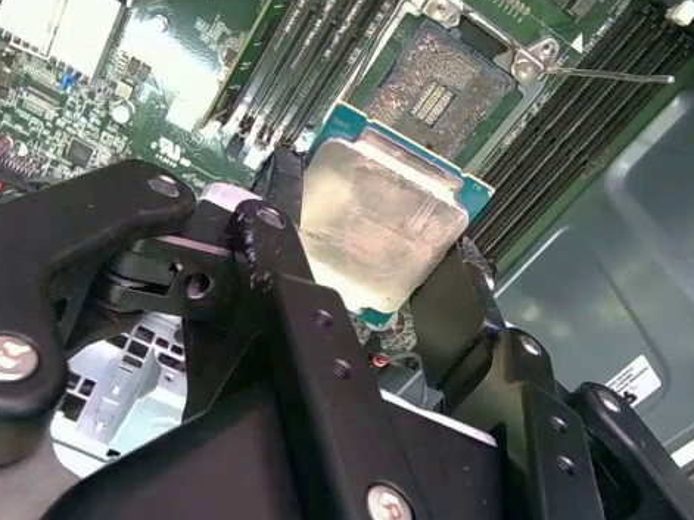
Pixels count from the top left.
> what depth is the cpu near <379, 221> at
About 14.5 centimetres from the camera.
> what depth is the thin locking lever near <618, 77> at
About 26.1 centimetres from the camera.
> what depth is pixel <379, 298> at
About 15.9 centimetres from the camera.
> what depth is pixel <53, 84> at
About 26.5 centimetres from the camera.
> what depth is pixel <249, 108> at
About 26.8 centimetres from the camera.
